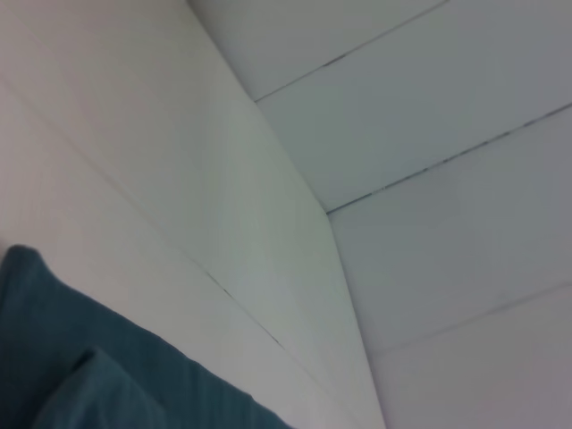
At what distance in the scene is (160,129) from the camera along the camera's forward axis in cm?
56.3

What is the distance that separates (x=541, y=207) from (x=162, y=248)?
864 millimetres

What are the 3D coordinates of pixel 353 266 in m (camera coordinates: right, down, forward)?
(0.161, 0.108, 1.203)

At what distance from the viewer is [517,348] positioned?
959 millimetres

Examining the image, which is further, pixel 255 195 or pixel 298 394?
pixel 255 195

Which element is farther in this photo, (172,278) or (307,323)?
(307,323)

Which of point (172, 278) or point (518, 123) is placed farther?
point (518, 123)

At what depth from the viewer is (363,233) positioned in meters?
1.23

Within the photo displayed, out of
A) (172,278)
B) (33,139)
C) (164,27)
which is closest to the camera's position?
(33,139)

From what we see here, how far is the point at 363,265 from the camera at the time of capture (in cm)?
119.3

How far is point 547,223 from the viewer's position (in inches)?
41.30

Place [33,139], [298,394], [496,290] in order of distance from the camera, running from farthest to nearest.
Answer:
[496,290]
[298,394]
[33,139]

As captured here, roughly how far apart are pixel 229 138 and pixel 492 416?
635 millimetres

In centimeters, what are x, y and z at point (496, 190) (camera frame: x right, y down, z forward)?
(44.6, -5.7, 113.5)

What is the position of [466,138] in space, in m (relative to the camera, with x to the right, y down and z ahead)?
(0.404, -0.174, 1.187)

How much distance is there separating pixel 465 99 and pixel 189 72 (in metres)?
0.62

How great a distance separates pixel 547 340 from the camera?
94.3 centimetres

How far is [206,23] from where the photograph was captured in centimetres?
93.8

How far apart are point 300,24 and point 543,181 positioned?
0.57 m

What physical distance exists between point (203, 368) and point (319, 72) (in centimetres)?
72.9

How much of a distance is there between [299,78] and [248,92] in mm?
101

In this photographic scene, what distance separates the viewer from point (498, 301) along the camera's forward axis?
1.02 m

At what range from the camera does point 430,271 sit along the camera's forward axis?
1113 millimetres
